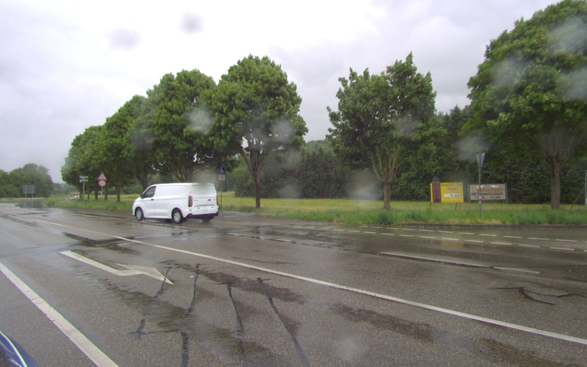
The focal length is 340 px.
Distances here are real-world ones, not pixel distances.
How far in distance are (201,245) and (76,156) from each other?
53.7m

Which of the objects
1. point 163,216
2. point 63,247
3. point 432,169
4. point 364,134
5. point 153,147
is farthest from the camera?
point 432,169

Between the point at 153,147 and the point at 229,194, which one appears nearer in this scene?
the point at 229,194

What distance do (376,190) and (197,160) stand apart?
87.5 feet

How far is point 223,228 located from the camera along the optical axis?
14.9 metres

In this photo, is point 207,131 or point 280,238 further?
point 207,131

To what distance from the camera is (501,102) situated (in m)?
19.1

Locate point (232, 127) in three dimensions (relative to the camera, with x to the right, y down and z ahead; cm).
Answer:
(-396, -356, 2197)

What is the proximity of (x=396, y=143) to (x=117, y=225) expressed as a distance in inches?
616

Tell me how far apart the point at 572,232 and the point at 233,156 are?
26.3m

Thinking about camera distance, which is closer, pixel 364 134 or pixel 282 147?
pixel 364 134

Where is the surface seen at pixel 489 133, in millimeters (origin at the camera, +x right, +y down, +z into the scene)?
(12389, -3059, 21763)

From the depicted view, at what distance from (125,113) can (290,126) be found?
74.1 feet

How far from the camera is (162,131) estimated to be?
27.1m

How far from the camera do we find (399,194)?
4748 centimetres

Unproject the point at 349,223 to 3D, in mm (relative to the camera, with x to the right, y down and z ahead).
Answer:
(2622, 1847, 16027)

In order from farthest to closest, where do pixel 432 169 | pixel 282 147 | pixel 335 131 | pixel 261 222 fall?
pixel 432 169 > pixel 282 147 > pixel 335 131 > pixel 261 222

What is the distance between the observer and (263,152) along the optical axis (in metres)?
26.5

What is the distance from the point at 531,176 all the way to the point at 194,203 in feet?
120

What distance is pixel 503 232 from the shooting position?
14.3 m

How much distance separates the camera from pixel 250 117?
71.2 feet

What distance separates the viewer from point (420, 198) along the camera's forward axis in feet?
145

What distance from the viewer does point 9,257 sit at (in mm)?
7521
